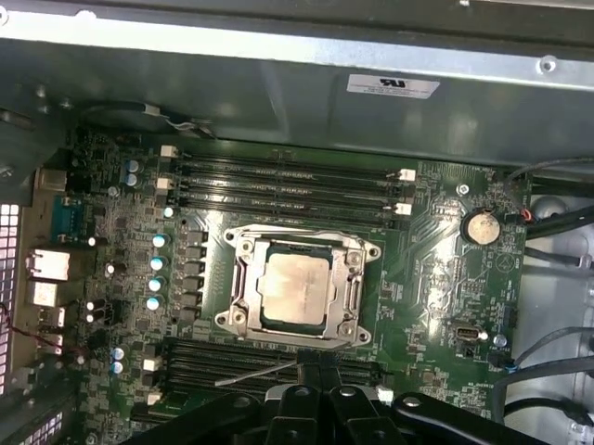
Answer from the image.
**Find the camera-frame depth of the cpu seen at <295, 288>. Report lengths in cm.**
Around 23.5 cm

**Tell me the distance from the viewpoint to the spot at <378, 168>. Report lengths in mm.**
Around 238 mm

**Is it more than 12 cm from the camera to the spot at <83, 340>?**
Yes

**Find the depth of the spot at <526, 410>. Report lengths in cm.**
Around 24.9 cm

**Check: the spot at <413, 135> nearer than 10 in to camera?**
Yes

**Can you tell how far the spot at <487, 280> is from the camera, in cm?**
Around 23.8 cm

